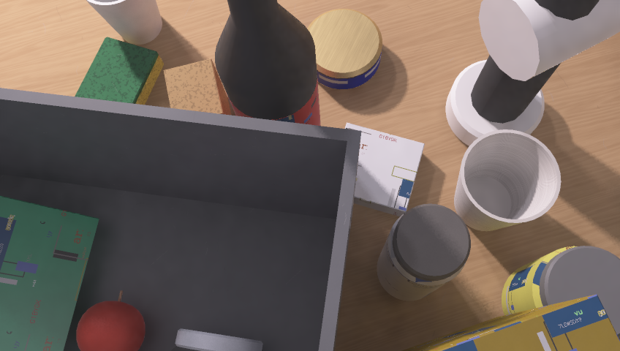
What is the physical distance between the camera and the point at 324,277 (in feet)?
1.762

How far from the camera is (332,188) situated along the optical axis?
453mm

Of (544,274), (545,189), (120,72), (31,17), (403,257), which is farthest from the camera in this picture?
(31,17)

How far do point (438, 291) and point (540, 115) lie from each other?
204 millimetres

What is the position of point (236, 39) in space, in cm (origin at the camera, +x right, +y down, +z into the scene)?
(-4.9, -9.1, 36.4)

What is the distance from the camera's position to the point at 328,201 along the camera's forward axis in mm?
494

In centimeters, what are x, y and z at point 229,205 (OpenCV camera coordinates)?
(-8.3, 3.1, 56.4)

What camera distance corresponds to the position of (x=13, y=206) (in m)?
0.505

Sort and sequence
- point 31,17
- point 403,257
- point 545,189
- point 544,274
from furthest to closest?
1. point 31,17
2. point 545,189
3. point 544,274
4. point 403,257

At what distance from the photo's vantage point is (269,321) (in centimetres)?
52.6

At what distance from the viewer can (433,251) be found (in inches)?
15.47

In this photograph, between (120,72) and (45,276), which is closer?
(45,276)

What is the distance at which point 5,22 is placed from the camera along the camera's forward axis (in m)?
0.651

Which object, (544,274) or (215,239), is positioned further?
(215,239)

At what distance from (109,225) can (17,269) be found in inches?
3.77

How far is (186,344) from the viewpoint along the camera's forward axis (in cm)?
45.3

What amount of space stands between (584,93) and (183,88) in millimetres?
421

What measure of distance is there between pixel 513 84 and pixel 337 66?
0.598ft

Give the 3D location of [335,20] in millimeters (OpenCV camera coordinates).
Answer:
(27, -167, 590)

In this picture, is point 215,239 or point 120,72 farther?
point 120,72

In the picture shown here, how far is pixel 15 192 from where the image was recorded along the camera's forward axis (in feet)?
1.902

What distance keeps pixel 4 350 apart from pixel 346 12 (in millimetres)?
465

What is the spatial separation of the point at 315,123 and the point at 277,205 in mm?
95
